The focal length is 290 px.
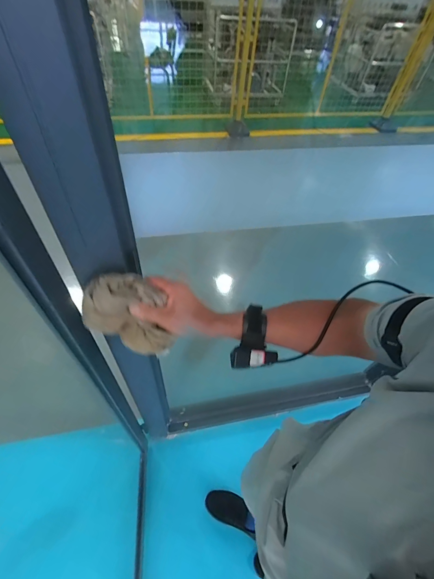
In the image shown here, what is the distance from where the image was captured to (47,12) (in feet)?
0.715

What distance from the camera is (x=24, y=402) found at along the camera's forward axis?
208.6cm

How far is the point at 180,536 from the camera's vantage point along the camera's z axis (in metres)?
1.081

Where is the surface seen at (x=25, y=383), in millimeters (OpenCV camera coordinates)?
(-1423, 696, 2097)

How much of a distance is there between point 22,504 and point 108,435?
1.504ft

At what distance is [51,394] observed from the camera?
2.154 metres

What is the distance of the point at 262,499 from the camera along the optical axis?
0.493 metres

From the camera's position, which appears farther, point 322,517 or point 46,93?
point 322,517

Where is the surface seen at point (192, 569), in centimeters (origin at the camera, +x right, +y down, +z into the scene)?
(-9.0, 100.4, 102.4)

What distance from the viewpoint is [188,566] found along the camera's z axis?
102.5 cm

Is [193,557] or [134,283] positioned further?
[193,557]

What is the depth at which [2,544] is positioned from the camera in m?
1.103

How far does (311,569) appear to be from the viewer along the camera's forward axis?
1.028ft

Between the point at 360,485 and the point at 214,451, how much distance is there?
1.148 metres

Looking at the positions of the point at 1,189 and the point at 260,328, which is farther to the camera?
the point at 260,328

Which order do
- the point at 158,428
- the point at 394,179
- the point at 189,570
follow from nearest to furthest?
the point at 394,179, the point at 189,570, the point at 158,428

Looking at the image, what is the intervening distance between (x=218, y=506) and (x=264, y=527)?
33.08 inches

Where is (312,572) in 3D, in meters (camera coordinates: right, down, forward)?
(0.103, 0.306, 0.312)

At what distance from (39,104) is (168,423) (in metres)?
1.279

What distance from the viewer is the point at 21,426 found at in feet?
6.441

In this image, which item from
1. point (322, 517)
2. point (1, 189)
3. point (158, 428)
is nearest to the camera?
point (1, 189)

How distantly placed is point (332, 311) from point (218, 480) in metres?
1.131

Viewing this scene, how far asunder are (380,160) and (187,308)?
39.0 cm
